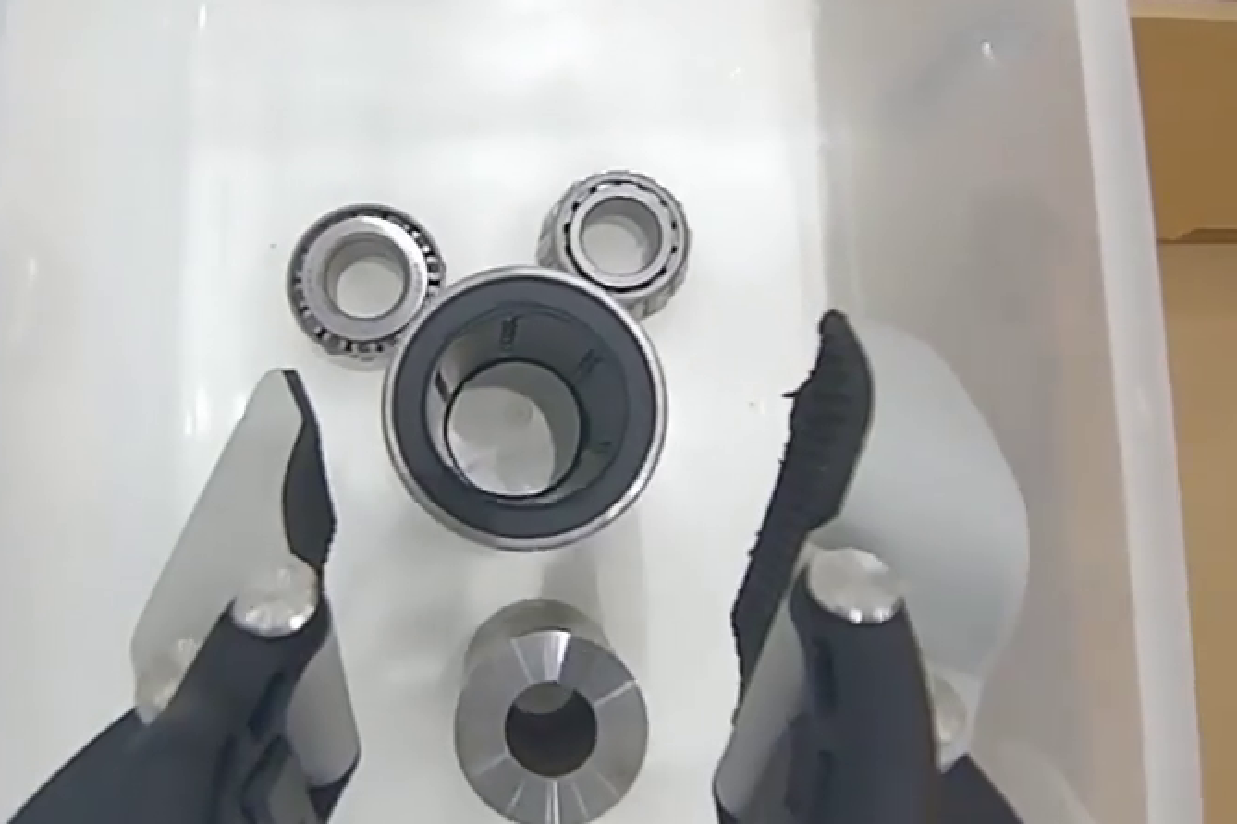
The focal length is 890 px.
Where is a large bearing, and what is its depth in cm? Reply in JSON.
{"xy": [487, 431], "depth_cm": 22.3}
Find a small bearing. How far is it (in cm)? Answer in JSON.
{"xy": [363, 268], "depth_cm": 22.0}
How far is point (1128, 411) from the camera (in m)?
0.13
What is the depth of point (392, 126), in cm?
23.3
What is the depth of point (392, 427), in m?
0.16
